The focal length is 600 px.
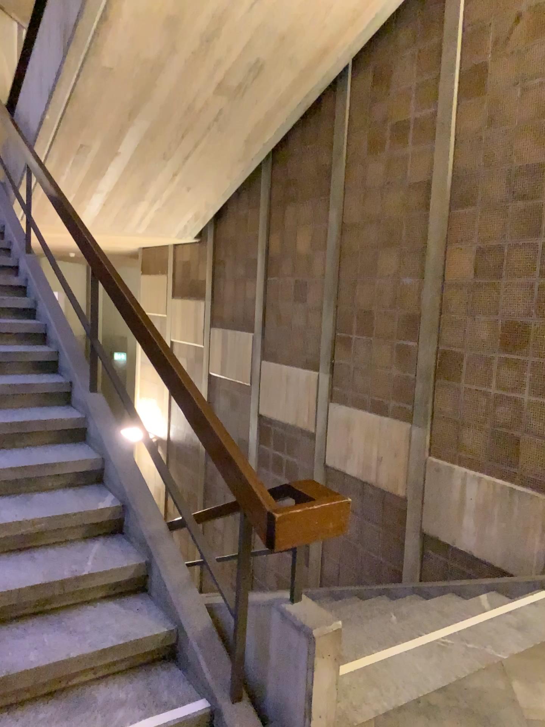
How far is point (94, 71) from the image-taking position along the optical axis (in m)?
4.80

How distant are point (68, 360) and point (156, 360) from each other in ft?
4.69

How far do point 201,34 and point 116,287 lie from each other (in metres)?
2.50

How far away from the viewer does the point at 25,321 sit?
4348 millimetres

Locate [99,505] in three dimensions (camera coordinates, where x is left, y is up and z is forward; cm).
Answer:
(83, -72, 289)

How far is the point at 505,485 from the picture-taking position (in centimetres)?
402

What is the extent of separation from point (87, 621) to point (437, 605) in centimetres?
215

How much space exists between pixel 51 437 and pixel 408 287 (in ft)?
9.48

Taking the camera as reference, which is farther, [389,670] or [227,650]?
[389,670]

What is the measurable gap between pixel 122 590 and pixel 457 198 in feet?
11.2

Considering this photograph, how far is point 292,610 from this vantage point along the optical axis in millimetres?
2277

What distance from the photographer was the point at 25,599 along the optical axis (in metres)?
2.44

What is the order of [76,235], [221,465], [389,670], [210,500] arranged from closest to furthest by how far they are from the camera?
[221,465]
[389,670]
[210,500]
[76,235]

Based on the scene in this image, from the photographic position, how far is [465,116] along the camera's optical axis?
4.28 meters

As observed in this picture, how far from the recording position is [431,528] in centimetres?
458

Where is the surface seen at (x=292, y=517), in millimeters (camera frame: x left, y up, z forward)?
(-68, -523, 1959)

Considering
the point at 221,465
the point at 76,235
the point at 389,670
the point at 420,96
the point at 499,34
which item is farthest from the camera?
the point at 420,96

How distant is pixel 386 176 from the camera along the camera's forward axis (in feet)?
16.4

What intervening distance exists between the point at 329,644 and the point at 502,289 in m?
2.77

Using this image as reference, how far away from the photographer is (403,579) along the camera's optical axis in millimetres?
4789

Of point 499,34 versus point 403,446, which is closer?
point 499,34

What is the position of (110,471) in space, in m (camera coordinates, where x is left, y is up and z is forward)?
(0.84, -0.61, 3.17)

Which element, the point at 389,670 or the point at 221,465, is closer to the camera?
the point at 221,465
